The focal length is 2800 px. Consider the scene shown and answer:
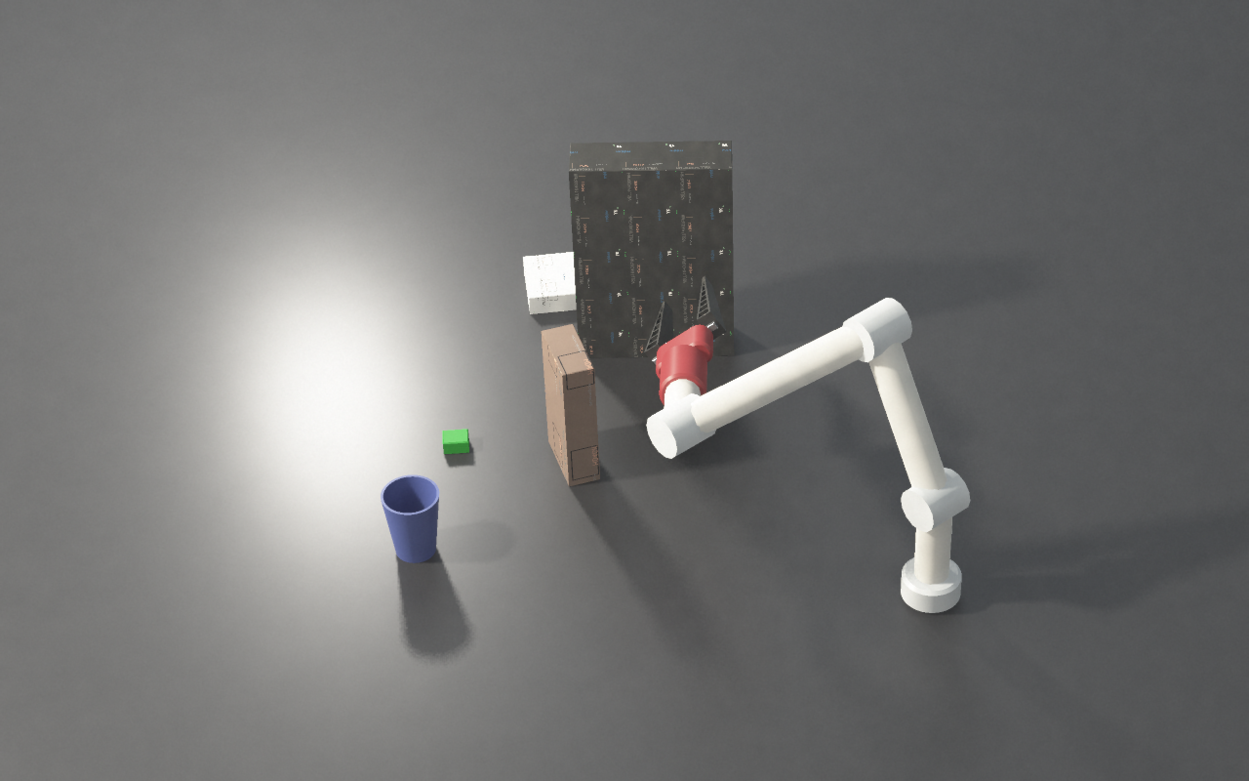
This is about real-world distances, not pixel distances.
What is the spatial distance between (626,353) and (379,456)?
35.0cm

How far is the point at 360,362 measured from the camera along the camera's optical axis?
355.5cm

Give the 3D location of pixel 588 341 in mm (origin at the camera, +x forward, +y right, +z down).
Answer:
(3528, -45, -62)

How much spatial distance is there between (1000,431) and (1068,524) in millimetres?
178

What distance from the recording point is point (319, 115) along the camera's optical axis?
13.040 ft

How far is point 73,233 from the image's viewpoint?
3.781 m

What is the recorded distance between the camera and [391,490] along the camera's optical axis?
3256 mm

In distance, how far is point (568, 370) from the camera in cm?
325.7

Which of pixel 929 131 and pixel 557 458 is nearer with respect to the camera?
pixel 557 458

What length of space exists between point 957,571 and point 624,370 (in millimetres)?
561

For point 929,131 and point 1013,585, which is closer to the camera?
point 1013,585

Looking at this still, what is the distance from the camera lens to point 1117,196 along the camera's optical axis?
12.364 feet

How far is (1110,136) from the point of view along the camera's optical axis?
387.4cm

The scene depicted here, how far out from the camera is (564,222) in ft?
12.354

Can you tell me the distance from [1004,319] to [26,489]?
1.241 meters

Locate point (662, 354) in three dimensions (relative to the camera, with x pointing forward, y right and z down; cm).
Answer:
(321.1, 4.3, -4.1)

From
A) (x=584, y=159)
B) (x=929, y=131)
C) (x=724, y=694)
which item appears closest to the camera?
(x=724, y=694)

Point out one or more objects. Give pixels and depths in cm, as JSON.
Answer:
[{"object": "box", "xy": [550, 282], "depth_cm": 362.2}]
